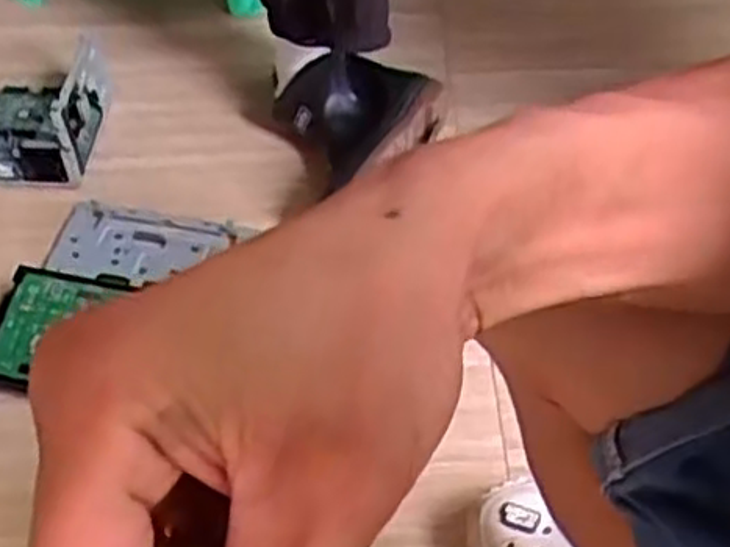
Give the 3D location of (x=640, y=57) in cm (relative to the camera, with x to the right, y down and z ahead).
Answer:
(31.9, -24.8, 111.8)

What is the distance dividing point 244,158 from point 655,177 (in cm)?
77.2

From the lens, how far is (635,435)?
378 mm

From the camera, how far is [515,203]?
0.761 feet

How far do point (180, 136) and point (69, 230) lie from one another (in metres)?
0.16

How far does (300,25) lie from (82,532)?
2.491 ft

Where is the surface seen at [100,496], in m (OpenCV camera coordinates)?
(-0.046, 0.039, 0.164)

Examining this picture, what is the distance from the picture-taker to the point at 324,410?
176mm

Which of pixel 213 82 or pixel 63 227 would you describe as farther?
pixel 213 82

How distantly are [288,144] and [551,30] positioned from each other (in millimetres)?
325

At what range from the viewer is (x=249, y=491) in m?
0.18

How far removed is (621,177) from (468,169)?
0.210ft

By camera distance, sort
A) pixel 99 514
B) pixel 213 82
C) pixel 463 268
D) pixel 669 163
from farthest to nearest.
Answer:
pixel 213 82 → pixel 669 163 → pixel 463 268 → pixel 99 514

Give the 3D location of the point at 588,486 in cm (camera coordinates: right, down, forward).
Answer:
(11.2, 10.7, 46.7)

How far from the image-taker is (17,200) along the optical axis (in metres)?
0.96

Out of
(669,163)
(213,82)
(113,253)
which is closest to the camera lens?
(669,163)

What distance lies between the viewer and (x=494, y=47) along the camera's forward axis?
1.08 m

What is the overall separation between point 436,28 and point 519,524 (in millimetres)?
587

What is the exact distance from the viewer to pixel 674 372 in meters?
0.37

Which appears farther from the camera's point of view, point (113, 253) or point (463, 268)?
point (113, 253)

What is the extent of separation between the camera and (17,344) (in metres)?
0.84

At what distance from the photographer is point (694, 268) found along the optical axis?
28.9 cm
